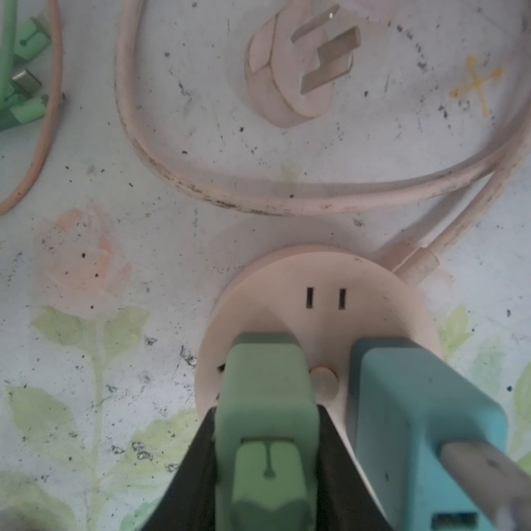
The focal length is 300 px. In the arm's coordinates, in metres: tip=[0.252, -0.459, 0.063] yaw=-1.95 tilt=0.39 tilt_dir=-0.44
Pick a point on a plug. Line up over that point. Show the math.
Plug: pixel (293, 61)
Going straight down, the gripper lands at: (261, 357)
Error right in the picture ≈ 0.012 m
Error up in the picture ≈ 0.115 m
Picture right, in the arm's axes = (cos(yaw), sin(yaw)) = (cos(-1.95), sin(-1.95)) = (-0.370, -0.929)
Picture up, in the arm's axes = (-sin(yaw), cos(yaw)) = (0.929, -0.370)
Move = error right × picture right + error up × picture up = 0.012 × (-0.370, -0.929) + 0.115 × (0.929, -0.370) = (0.102, -0.054) m
Target = tip + move = (0.252, -0.459) + (0.102, -0.054) = (0.354, -0.513) m
Length of the move = √(0.102² + (-0.054)²) = 0.115 m
Lined up before moving (within 0.02 m)? 0.115 ≥ 0.02, so no
